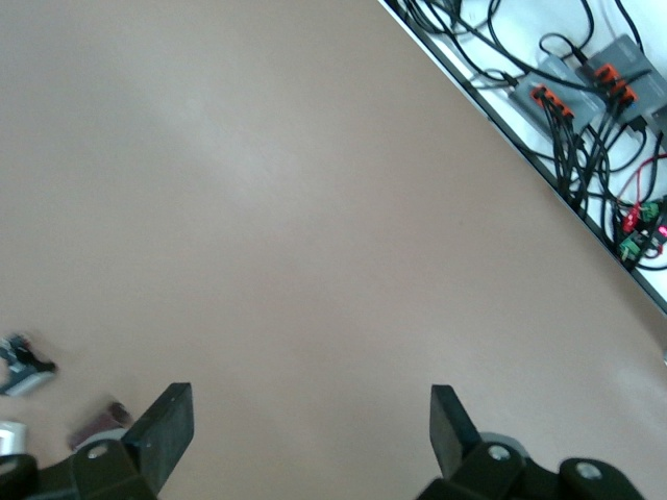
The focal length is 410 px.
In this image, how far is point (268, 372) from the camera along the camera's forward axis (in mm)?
496

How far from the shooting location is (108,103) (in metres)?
0.498

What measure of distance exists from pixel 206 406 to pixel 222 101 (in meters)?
0.379

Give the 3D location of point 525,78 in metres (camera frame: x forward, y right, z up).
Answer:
(0.502, 0.237, 0.220)

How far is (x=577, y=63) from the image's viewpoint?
0.520 m

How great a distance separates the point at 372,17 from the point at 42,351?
0.585 meters

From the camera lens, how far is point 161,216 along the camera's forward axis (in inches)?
19.55

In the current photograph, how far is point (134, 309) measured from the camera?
0.492 metres

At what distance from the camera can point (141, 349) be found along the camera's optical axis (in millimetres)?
491

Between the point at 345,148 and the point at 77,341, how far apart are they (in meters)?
0.406

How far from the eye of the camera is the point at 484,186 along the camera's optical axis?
0.513 meters

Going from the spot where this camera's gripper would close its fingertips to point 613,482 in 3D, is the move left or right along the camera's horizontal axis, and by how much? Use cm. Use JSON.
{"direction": "right", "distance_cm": 7.3}

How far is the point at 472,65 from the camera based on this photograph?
0.517 meters

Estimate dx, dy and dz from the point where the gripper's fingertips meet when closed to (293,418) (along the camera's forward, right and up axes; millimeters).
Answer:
(332, -43, -140)

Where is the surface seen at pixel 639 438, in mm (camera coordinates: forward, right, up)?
(512, 386, -234)

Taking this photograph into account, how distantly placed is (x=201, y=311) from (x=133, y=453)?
1.303 ft

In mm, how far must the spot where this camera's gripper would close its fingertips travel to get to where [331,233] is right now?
351

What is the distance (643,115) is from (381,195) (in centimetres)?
35.0

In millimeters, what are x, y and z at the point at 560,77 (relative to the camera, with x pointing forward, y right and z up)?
(496, 277, 219)

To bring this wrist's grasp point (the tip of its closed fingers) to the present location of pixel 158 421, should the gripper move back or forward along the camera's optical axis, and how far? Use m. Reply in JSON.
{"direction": "back", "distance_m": 0.040}

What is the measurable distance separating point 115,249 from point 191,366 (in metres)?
0.171

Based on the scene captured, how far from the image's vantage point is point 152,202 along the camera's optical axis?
1.629ft
